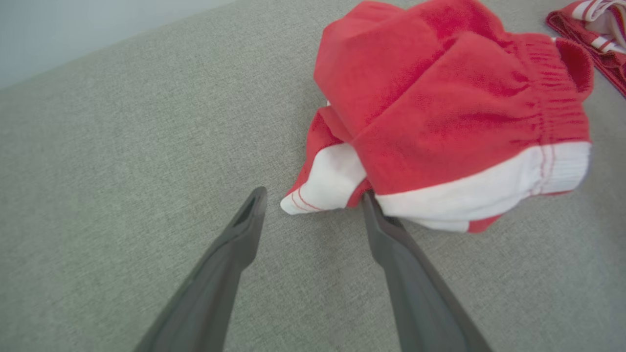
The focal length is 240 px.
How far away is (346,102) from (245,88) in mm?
121

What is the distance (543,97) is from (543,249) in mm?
132

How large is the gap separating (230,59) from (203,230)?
0.468 feet

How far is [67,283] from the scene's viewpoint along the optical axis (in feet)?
0.421

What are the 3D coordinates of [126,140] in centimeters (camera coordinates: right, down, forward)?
(-13.1, -2.1, 16.5)

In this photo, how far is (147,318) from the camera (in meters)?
0.123

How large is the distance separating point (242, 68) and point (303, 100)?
62 millimetres

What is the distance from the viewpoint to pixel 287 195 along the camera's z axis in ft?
0.467

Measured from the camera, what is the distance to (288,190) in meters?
0.151

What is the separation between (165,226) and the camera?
0.464ft

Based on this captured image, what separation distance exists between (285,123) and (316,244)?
0.282 feet

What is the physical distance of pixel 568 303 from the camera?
0.469ft

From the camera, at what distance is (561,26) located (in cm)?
22.4

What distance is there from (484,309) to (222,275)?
15.4 centimetres

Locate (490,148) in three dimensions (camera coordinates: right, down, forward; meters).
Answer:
(0.056, -0.007, 0.074)

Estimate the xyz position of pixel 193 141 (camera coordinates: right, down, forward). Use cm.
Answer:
(-8.2, -2.0, 16.5)

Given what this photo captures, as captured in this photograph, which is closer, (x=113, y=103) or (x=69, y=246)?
(x=69, y=246)

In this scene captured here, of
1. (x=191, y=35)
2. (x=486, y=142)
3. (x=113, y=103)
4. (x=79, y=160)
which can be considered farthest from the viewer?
(x=191, y=35)

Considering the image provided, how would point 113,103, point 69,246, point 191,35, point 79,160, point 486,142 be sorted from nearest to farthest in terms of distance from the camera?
point 486,142 → point 69,246 → point 79,160 → point 113,103 → point 191,35

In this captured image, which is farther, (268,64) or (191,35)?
(191,35)

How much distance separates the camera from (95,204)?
0.480 ft

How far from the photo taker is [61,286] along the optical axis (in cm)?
12.8

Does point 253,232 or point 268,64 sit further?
point 268,64
